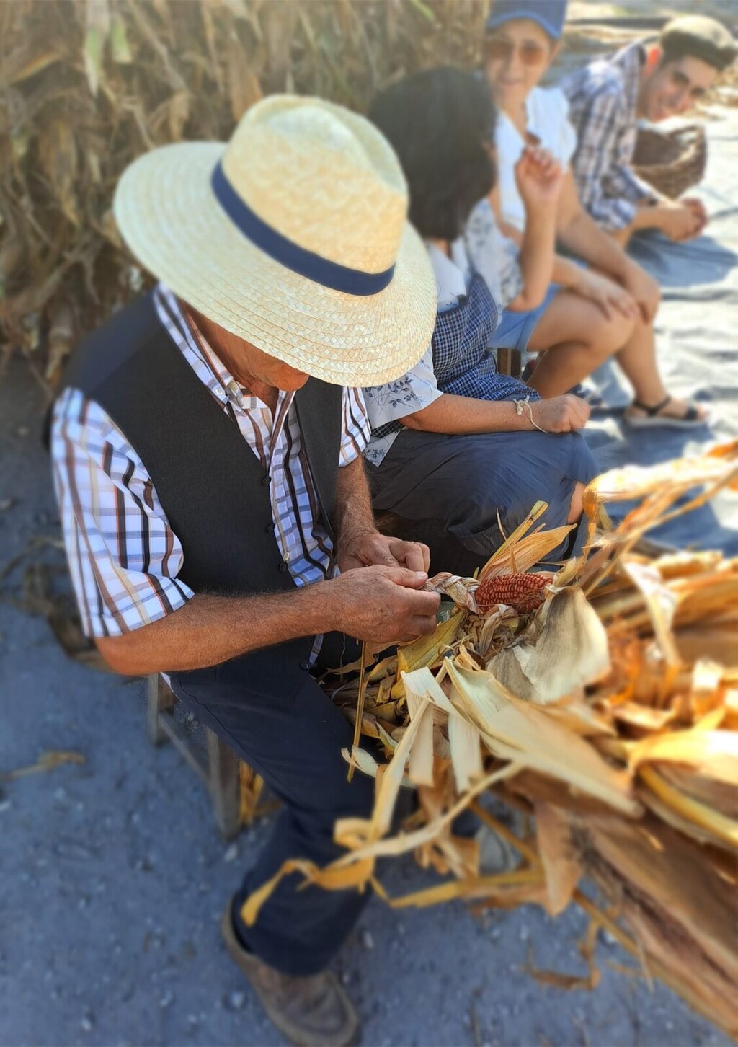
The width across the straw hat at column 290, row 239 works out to 0.31 metres.
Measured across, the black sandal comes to 0.09 metres.
